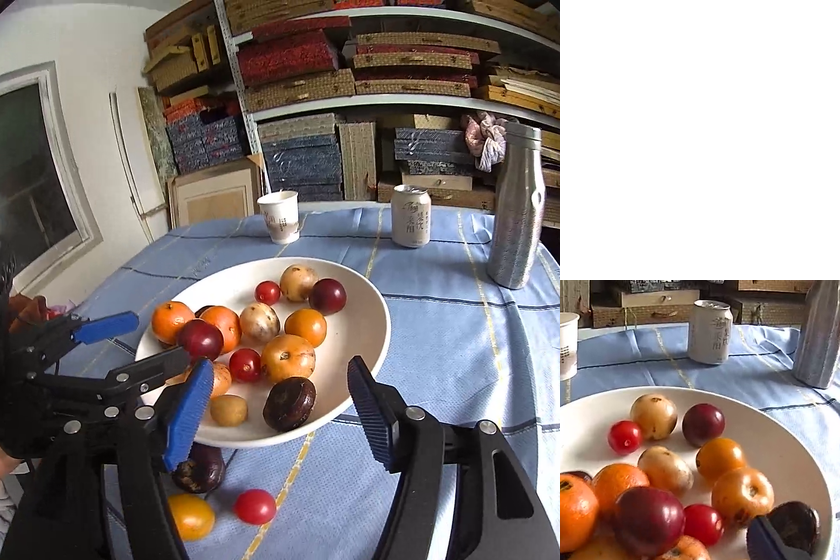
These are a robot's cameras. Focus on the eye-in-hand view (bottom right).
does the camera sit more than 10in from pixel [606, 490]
No
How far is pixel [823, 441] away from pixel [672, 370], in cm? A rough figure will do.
Around 23cm, point to point.
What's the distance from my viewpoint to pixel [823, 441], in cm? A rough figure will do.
Close to 33cm.
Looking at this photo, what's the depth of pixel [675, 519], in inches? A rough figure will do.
Around 6in.
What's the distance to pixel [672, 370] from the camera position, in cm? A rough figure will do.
It's about 43cm away.
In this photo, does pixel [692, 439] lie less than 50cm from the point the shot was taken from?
Yes
